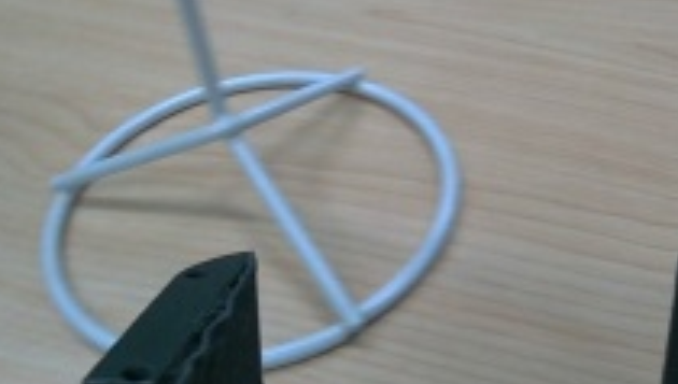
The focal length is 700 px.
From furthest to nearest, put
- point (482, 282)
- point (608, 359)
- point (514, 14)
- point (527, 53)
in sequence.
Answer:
point (514, 14)
point (527, 53)
point (482, 282)
point (608, 359)

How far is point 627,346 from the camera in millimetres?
177

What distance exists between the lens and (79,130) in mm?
284

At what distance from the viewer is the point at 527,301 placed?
0.193 meters

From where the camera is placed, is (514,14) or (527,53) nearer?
(527,53)

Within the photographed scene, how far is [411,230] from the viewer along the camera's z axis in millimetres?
219

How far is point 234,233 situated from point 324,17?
0.131 metres

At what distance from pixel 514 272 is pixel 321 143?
3.53 inches

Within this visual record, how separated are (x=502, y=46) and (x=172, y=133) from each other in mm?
134

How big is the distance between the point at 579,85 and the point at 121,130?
17.2 cm

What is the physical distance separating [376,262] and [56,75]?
0.180 metres

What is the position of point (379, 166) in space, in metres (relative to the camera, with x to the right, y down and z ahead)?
(0.015, -0.009, 0.244)

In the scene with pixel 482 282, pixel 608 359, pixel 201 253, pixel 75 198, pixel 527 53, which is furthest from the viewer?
pixel 527 53

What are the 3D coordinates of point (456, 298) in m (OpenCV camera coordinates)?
(0.034, 0.031, 0.197)

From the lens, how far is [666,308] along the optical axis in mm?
184

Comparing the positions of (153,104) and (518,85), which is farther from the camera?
(153,104)

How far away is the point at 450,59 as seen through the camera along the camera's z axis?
285mm

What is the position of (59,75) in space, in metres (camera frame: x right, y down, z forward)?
(-0.117, -0.048, 0.314)

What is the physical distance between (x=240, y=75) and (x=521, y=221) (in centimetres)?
13.7

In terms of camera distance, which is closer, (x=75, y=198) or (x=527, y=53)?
(x=75, y=198)

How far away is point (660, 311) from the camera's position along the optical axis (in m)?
0.183

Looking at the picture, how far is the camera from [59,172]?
266 millimetres

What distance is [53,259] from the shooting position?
0.228 m
